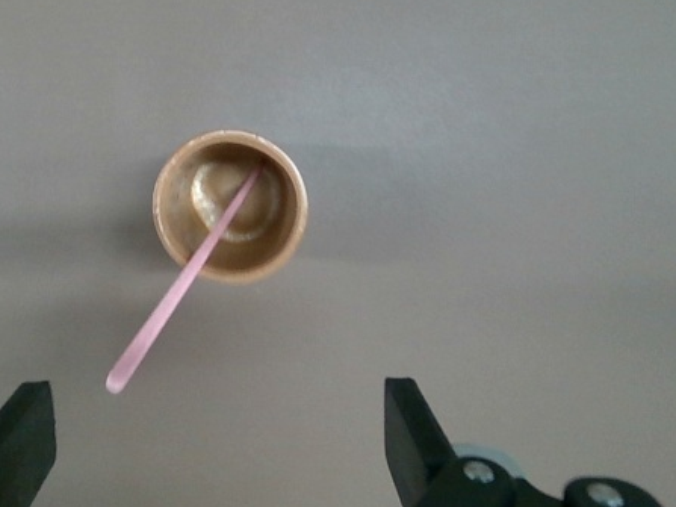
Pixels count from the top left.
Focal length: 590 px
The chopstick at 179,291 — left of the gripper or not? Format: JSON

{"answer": true}

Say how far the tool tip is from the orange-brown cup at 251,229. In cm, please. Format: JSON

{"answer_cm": 24.6}

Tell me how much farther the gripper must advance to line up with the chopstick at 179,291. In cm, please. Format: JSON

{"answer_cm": 10.4}

